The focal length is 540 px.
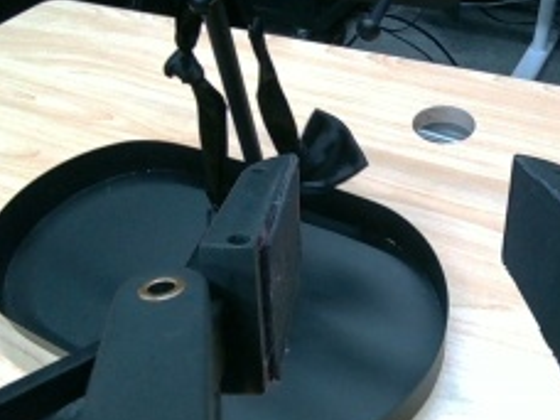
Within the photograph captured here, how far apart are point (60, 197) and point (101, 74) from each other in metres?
0.184

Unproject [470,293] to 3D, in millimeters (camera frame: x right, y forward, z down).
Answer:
(111, 300, 49)

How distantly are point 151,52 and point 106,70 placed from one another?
47mm

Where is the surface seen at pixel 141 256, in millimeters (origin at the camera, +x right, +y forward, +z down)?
(-88, 364, 29)

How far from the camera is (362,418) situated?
10.35 inches

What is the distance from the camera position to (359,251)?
1.094ft

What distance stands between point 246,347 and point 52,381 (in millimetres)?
24

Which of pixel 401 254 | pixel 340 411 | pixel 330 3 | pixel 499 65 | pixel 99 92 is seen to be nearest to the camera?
pixel 340 411

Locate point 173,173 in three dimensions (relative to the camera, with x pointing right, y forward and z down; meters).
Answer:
(-0.078, 0.417, -0.028)

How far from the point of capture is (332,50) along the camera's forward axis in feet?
1.685

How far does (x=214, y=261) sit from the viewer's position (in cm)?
7.5

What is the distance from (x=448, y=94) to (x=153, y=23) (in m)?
0.353

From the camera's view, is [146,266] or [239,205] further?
[146,266]

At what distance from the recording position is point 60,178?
0.404m

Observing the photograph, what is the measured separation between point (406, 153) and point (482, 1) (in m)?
1.725

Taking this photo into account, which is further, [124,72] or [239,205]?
[124,72]

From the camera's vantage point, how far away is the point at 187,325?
0.065 meters

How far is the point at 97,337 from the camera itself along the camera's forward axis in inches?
12.83

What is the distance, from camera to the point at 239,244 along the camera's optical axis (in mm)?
76

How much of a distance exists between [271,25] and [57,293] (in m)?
1.614

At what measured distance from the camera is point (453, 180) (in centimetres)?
36.6

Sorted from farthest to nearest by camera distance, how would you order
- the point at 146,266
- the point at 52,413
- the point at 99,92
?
1. the point at 99,92
2. the point at 146,266
3. the point at 52,413

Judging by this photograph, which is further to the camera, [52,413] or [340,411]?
[340,411]
